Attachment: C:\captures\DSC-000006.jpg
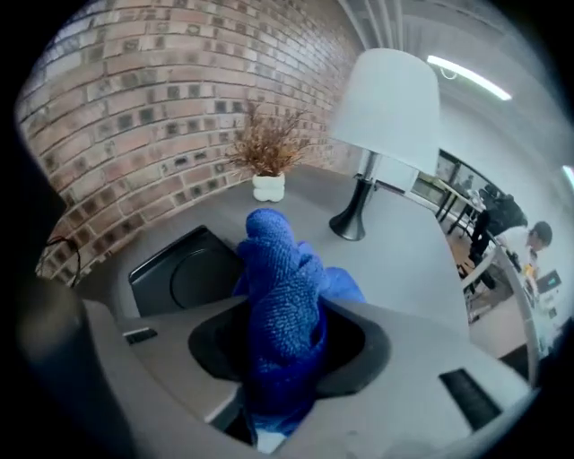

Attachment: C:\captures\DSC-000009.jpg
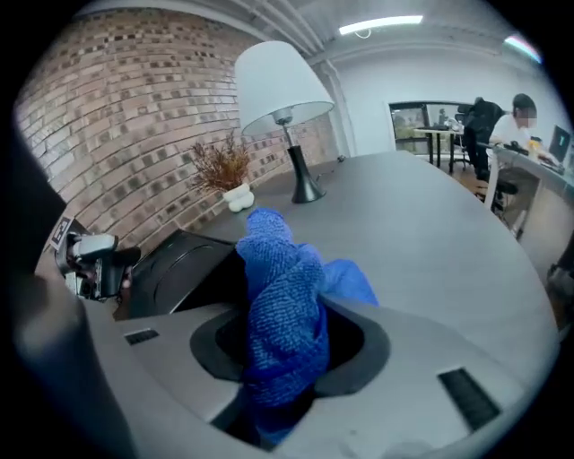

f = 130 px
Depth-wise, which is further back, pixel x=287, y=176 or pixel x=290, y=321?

Pixel x=287, y=176

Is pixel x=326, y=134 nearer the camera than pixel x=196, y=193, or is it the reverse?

Pixel x=196, y=193

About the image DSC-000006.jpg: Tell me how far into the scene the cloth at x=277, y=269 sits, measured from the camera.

71 mm

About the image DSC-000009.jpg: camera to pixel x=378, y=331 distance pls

48 mm

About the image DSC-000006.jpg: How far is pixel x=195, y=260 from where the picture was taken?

150 mm

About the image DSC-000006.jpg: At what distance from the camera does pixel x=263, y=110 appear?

520 mm

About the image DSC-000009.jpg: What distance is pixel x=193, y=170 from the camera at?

550 mm

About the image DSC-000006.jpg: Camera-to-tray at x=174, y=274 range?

131 mm

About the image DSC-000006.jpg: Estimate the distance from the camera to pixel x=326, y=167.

1372 mm

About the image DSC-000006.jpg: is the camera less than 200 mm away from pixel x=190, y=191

No

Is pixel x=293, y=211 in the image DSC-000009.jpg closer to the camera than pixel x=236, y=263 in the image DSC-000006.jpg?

No

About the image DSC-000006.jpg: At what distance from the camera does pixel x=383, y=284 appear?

213 mm

